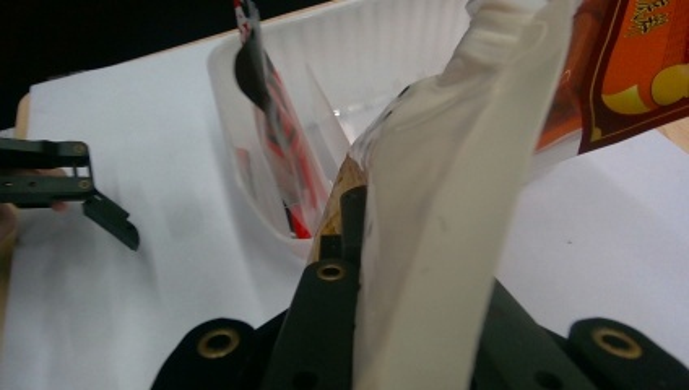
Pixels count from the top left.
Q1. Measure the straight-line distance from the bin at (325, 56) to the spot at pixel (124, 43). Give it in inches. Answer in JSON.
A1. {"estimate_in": 13}

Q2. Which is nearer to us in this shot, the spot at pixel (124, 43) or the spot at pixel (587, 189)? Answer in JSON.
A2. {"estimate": "spot at pixel (587, 189)"}

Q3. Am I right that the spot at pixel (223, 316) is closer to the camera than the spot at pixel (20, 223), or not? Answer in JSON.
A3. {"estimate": true}

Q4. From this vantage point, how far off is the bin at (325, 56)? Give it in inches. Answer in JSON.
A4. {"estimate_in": 11}

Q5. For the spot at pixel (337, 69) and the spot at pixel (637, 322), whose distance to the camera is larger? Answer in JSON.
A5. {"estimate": "spot at pixel (337, 69)"}

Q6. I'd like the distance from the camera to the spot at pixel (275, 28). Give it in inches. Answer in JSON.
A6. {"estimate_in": 9}

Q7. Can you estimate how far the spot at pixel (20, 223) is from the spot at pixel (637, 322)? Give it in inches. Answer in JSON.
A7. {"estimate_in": 17}

